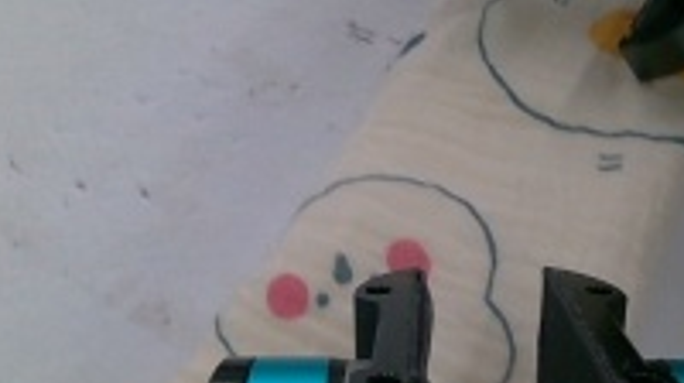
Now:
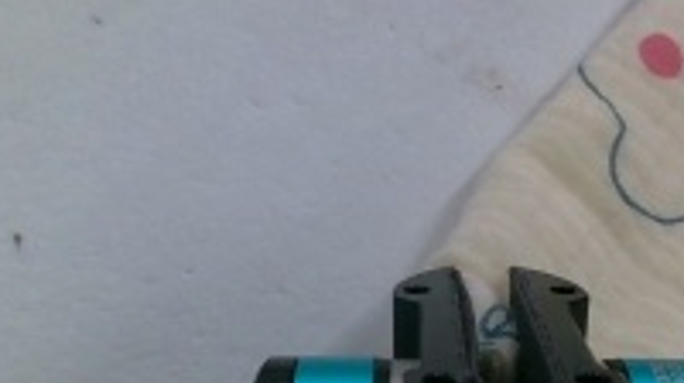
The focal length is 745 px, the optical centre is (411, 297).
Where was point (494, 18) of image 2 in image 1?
[169, 247]
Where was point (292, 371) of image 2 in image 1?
on the gripper
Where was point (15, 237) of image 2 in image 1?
out of view
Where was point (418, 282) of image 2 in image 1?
on the gripper
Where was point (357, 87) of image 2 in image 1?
[22, 346]
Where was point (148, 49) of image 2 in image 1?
out of view
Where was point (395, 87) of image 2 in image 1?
[60, 339]
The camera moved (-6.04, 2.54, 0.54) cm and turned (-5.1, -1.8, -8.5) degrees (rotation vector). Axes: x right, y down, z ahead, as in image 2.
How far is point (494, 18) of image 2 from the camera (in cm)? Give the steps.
Match in image 1: (169, 247)
Lens distortion: small
With the camera's turn undone = (169, 247) rotated by (5.1, 1.8, 8.5) degrees = (207, 147)
Parallax in x = 207 - 494 = -287 px
Pixels from centre = 207 - 411 = -204 px
Depth = (focal length × move right - pixels from centre × move ahead) / parallax = (745 × (-6.04) - (-204) × 0.54) / (-287) = (-4499.8 - (-110.16)) / (-287) = -4389.64 / (-287) = 15.3 cm
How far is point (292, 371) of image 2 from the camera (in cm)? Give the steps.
Match in image 1: it moves with the camera, so can't triangulate
Estimated depth ≈ 8.3 cm
